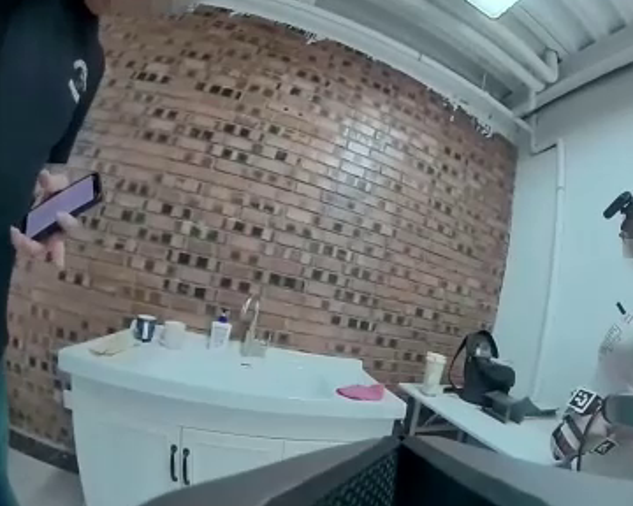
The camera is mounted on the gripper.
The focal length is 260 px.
sensor-to-point at [232, 317] distance (m): 1.147
proximity winner the point at [586, 306] vs the point at [591, 118]: point at [586, 306]
the point at [424, 101] camera distance (m): 1.465
the point at [542, 313] observed depth (m): 1.042
depth of the point at [579, 150] (m): 1.051
